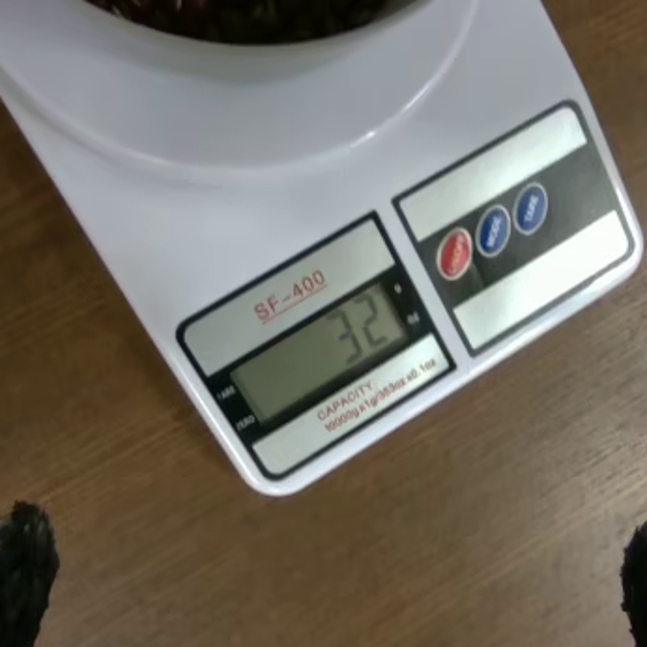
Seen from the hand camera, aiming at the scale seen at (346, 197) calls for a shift up.
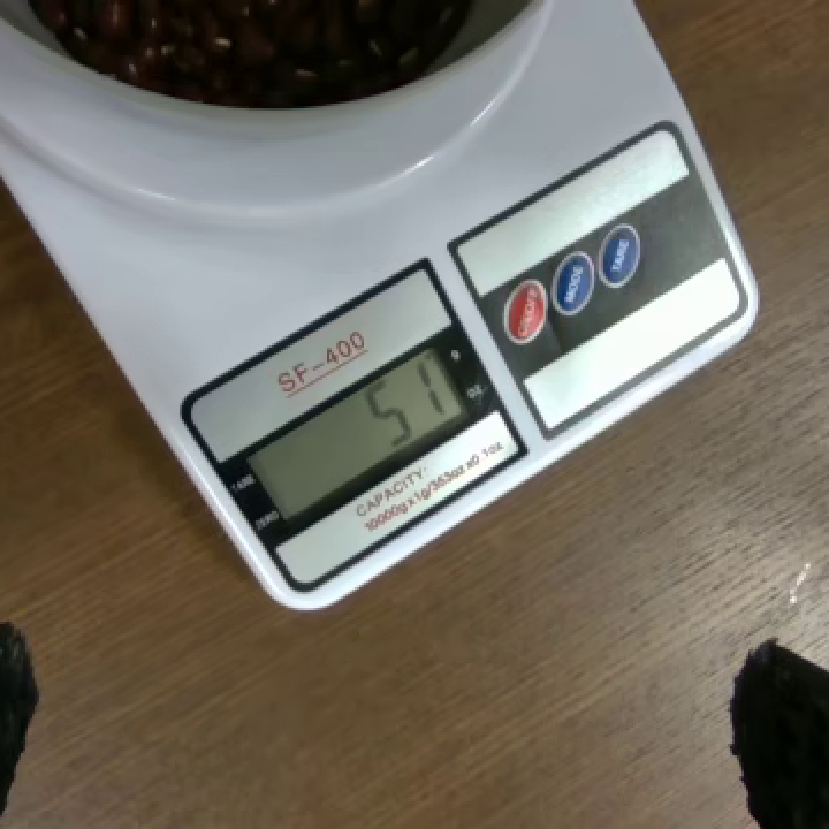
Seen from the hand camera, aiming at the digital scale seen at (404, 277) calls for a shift up.
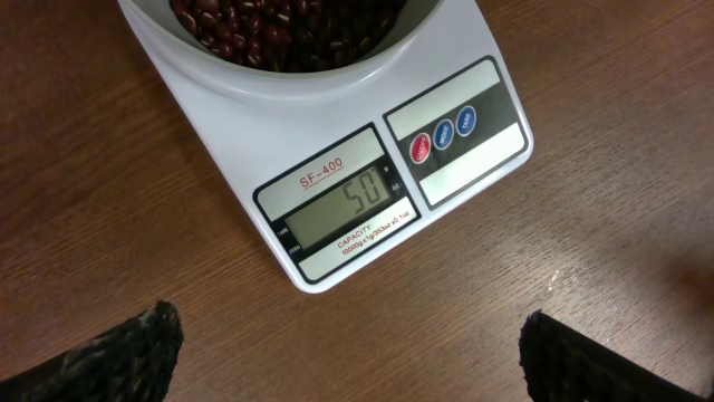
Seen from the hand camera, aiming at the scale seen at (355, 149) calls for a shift up.
